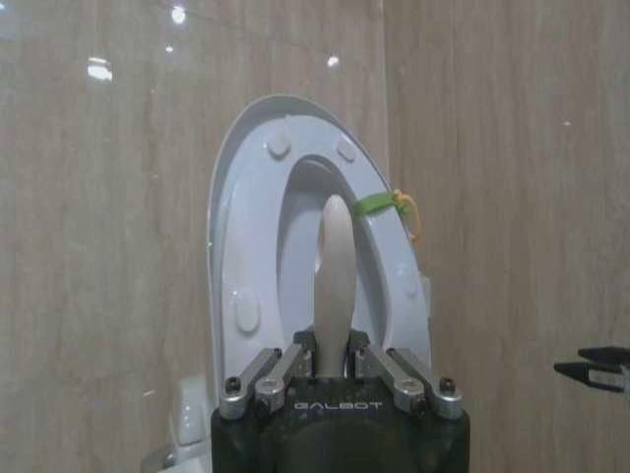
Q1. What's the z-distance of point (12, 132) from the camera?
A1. 0.522 meters.

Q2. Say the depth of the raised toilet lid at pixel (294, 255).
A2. 0.537 meters.

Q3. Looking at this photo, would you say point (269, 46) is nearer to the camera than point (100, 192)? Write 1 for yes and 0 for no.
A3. 0

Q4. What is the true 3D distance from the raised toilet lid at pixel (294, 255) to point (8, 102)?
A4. 0.506 meters.

